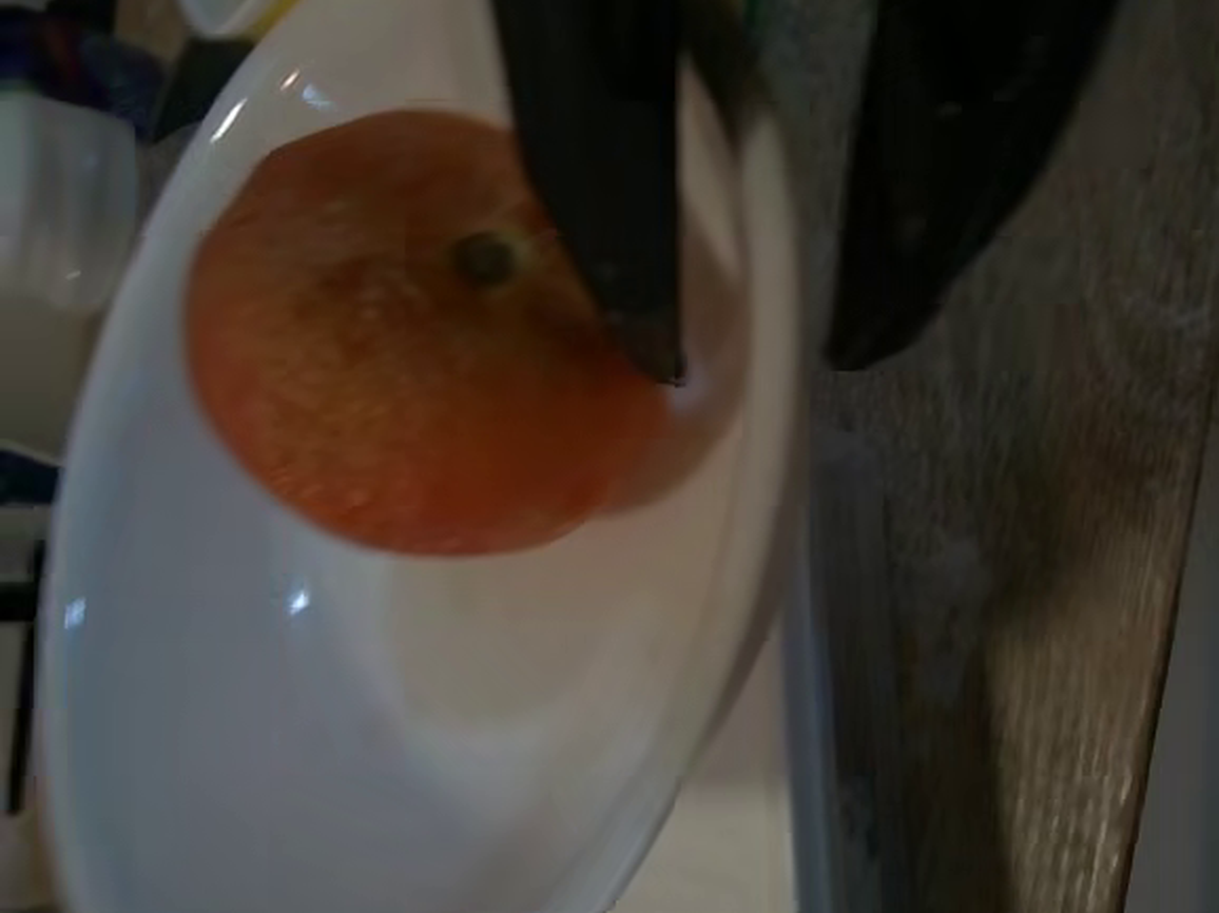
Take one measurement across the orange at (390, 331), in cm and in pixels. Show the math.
True span ≈ 5.8 cm
Endpoints: (279, 147), (520, 547)
Span in pixels = √((520 − 279)² + (547 − 147)²) = 467 px
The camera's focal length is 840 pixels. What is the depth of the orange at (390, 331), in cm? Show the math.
Depth = focal length × true span / span in pixels = 840 × 5.8 / 467 = 10.4 cm
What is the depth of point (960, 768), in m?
0.175
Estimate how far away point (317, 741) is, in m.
0.168
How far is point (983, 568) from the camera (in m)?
0.175
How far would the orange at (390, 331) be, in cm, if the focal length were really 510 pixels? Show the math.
Depth = focal length × true span / span in pixels = 510 × 5.8 / 467 = 6.3 cm
